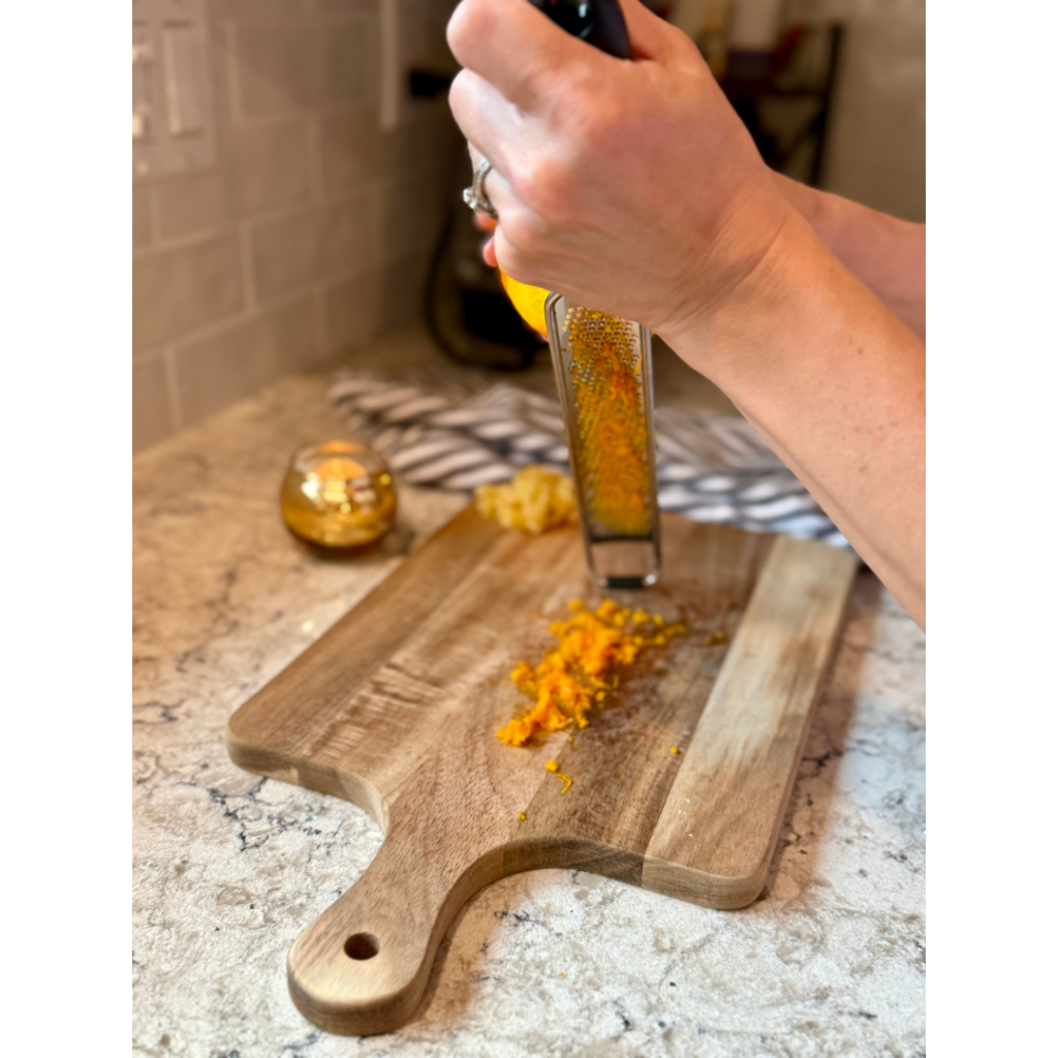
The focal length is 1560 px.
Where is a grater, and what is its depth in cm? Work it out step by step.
Pixel: (609, 438)
Endpoints: (589, 309), (631, 586)
Apparent size = sqrt((631 - 589)^2 + (586 - 309)^2) = 280 px
Real size ≈ 15.7 cm
Distance = focal length * real size / apparent size = 1560 * 15.7 / 280 = 87.5 cm
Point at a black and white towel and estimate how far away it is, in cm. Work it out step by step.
Pixel: (534, 432)
Endpoints: (336, 402), (843, 537)
Apparent size = sqrt((843 - 336)^2 + (537 - 402)^2) = 525 px
Real size ≈ 37.9 cm
Distance = focal length * real size / apparent size = 1560 * 37.9 / 525 = 112.6 cm
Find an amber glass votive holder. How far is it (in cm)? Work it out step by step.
Pixel: (339, 495)
Endpoints: (282, 486), (396, 504)
Apparent size = sqrt((396 - 282)^2 + (504 - 486)^2) = 115 px
Real size ≈ 7.1 cm
Distance = focal length * real size / apparent size = 1560 * 7.1 / 115 = 96.3 cm
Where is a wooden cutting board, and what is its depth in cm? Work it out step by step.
Pixel: (478, 788)
Endpoints: (292, 950), (842, 611)
Apparent size = sqrt((842 - 292)^2 + (950 - 611)^2) = 646 px
Real size ≈ 33.2 cm
Distance = focal length * real size / apparent size = 1560 * 33.2 / 646 = 80.2 cm
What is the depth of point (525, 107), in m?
0.623
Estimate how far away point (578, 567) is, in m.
0.974
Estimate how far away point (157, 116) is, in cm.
107.7
